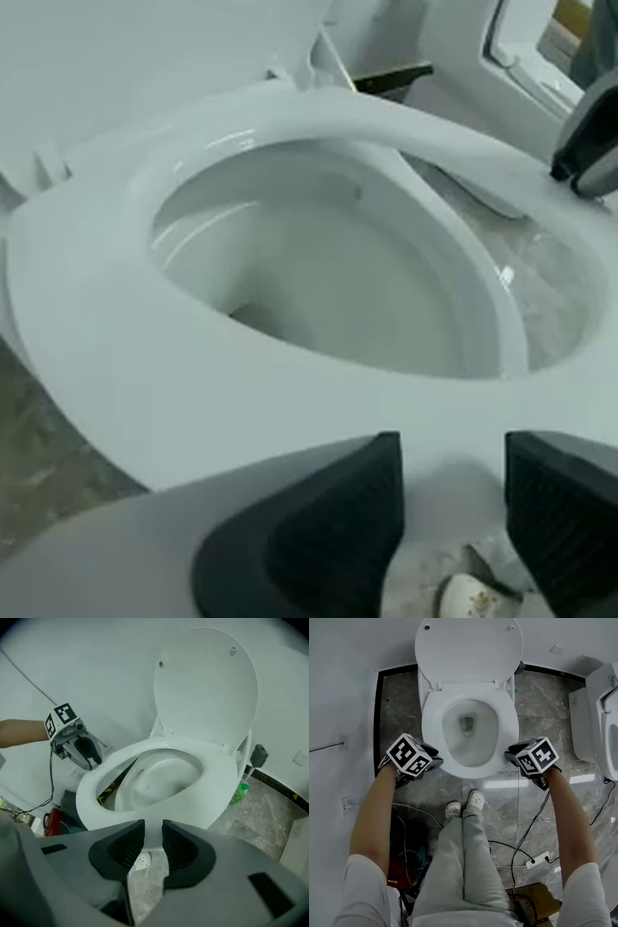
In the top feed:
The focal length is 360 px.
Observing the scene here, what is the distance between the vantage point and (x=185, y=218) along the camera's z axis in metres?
0.376

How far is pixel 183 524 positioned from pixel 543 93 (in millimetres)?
1029

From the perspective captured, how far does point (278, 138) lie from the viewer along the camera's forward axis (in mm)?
333

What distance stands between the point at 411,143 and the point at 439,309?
0.198 m

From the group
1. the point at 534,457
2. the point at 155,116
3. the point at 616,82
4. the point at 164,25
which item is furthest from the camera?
the point at 155,116

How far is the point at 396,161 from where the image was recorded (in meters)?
0.376

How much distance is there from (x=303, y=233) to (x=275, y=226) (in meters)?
0.037

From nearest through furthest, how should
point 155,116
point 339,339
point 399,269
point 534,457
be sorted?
1. point 534,457
2. point 155,116
3. point 399,269
4. point 339,339

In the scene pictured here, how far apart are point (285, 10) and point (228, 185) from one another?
192 millimetres

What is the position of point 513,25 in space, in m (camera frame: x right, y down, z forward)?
(0.497, -0.799, 0.690)

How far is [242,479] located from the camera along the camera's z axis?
8.8 centimetres

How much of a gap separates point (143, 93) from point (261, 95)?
117 mm

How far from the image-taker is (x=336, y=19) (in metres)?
0.811

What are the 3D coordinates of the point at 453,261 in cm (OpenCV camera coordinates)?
(15.6, -5.1, 36.9)

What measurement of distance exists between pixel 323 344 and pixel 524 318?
0.666 meters

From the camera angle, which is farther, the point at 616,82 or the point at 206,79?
the point at 206,79

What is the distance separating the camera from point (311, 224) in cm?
46.0

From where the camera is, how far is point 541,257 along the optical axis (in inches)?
39.41

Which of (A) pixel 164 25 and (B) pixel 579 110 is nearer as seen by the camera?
(B) pixel 579 110

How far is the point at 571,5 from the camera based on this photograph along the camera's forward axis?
1.347 meters

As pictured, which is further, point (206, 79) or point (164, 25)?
point (206, 79)

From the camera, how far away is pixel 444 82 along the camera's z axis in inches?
35.17

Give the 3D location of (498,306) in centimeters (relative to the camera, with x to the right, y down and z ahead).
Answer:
(18.9, 0.1, 33.0)
